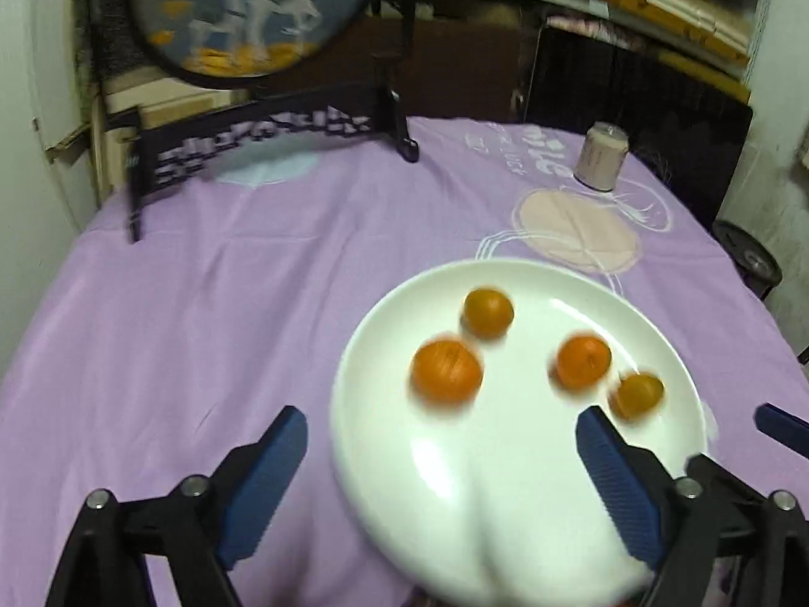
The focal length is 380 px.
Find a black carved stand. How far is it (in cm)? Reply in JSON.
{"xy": [255, 118], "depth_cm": 39.4}
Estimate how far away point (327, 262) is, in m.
0.324
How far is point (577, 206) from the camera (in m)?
0.453
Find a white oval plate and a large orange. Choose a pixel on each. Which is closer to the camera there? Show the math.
White oval plate: at (521, 507), depth ≈ 20.1 cm
Large orange: at (447, 374), depth ≈ 22.3 cm
Compare the depths: 20.1 < 22.3
Closer: white oval plate
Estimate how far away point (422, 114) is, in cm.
107.8
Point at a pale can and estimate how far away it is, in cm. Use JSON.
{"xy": [602, 164], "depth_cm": 47.5}
